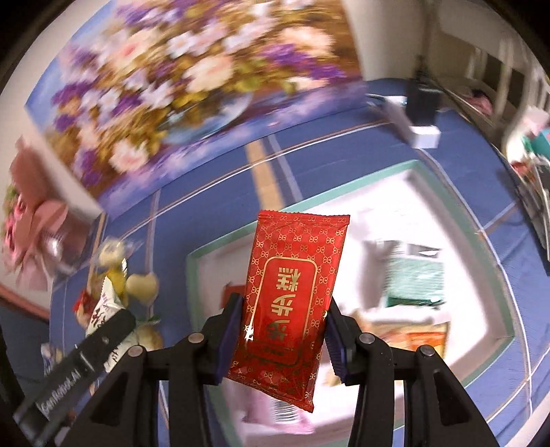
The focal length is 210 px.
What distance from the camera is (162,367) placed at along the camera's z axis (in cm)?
6.1

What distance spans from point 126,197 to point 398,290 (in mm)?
476

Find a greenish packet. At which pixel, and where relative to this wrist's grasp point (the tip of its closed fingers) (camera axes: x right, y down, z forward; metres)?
(413, 279), offset (0.111, -0.006, 0.018)

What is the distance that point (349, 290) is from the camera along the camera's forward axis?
0.615 feet

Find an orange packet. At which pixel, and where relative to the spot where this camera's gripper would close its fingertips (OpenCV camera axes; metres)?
(408, 335), offset (0.099, 0.036, -0.001)

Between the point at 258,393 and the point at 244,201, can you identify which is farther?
the point at 244,201

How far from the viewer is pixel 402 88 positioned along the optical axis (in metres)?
0.312

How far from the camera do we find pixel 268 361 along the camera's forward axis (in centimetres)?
9.7

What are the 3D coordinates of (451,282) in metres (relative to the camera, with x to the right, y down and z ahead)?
(0.173, 0.041, 0.156)

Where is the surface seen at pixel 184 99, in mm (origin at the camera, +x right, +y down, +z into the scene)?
(-146, -220, 247)

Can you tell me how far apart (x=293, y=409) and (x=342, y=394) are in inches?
1.96

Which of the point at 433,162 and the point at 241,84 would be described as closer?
the point at 433,162

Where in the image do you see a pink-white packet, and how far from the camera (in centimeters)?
[275, 411], 12.8 centimeters

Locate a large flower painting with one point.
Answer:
(193,68)

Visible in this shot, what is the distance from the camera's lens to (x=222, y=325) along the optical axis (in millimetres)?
86

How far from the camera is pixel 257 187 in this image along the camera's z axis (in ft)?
0.918

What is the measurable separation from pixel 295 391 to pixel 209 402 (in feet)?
0.499

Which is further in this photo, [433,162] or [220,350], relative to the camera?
[433,162]

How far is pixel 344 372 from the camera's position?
0.065m

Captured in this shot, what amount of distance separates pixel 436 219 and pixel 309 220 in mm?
176

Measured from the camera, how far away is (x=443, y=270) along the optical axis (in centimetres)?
14.3
